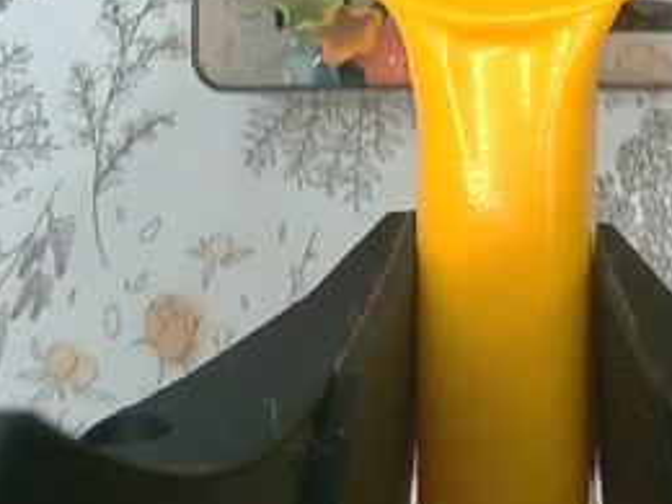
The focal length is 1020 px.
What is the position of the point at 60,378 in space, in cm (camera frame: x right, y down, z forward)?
(-8.5, 3.9, 34.5)

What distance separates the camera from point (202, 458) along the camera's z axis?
0.227 ft

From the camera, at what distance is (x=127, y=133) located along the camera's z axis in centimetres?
33.1

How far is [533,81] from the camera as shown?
11.8 centimetres

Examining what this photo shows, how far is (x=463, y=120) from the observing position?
12.1 centimetres

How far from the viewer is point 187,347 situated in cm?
33.2

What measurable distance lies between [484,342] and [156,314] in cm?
22.3

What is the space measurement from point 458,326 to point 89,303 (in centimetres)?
23.4

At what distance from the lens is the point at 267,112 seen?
0.318 meters

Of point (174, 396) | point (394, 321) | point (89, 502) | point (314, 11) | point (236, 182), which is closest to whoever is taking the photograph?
point (89, 502)

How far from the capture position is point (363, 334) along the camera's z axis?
0.332 ft

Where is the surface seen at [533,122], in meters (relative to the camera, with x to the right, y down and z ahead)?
(0.024, -0.015, 0.119)

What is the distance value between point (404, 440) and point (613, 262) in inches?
1.34

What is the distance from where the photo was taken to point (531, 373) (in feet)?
0.402

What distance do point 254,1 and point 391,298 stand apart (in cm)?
22.0

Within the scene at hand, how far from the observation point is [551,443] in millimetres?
124

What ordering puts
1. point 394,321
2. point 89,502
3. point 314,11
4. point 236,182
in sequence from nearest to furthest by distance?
1. point 89,502
2. point 394,321
3. point 314,11
4. point 236,182

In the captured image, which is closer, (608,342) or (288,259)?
(608,342)

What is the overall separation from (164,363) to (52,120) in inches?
3.33

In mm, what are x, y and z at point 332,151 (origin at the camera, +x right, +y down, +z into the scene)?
(-1, -31, 313)

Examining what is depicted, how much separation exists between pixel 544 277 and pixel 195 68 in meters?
0.222

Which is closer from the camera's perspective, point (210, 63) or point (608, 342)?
point (608, 342)
